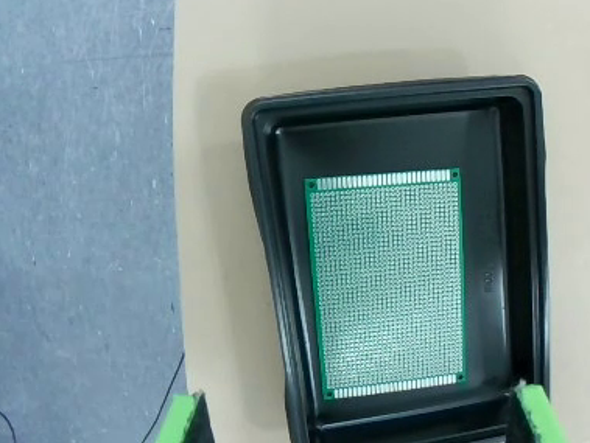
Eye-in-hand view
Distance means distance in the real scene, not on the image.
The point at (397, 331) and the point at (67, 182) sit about 100.2 centimeters from each other.
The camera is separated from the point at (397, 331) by 28.8 centimeters.
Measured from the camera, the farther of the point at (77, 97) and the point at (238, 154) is the point at (77, 97).
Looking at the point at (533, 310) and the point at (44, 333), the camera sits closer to the point at (533, 310).
